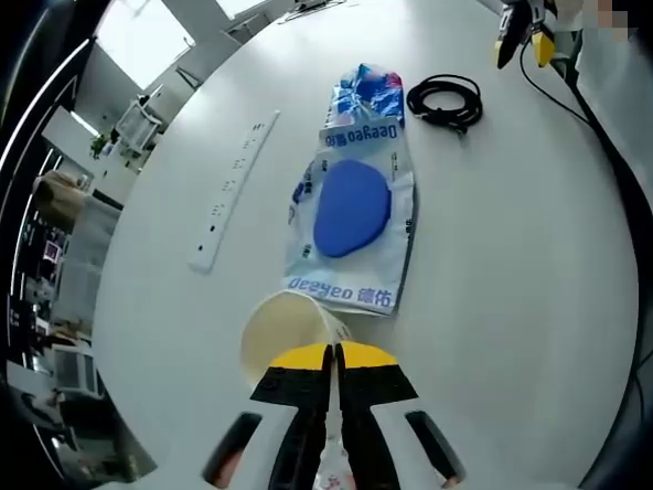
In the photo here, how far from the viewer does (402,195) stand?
21.0cm

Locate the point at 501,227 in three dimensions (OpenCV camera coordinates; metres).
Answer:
(0.162, -0.015, 0.172)

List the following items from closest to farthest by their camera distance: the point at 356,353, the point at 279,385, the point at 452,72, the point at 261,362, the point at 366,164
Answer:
the point at 279,385
the point at 356,353
the point at 261,362
the point at 366,164
the point at 452,72

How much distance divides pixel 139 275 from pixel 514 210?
60.4 cm

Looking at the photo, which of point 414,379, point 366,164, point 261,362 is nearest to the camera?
point 261,362

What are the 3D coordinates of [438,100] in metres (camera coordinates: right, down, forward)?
(0.153, -0.198, 0.249)

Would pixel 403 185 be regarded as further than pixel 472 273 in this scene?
Yes

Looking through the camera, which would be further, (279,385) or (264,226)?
(264,226)

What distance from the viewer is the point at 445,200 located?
0.203 meters

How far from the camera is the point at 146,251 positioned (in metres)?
0.375

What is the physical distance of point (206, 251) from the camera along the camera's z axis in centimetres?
29.4

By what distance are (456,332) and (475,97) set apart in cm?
29.1

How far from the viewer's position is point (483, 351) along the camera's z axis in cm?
14.5

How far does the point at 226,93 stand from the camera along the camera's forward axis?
20.37 inches

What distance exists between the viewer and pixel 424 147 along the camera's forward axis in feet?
0.761

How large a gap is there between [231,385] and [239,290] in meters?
0.113

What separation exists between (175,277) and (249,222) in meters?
0.160

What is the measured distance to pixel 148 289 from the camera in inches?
12.97

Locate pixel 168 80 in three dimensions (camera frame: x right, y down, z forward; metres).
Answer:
(-2.121, -2.142, 1.945)

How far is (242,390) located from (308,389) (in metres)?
0.191

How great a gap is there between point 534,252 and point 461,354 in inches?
4.58

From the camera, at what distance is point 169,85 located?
78.25 inches

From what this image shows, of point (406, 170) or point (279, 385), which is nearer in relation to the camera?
point (279, 385)
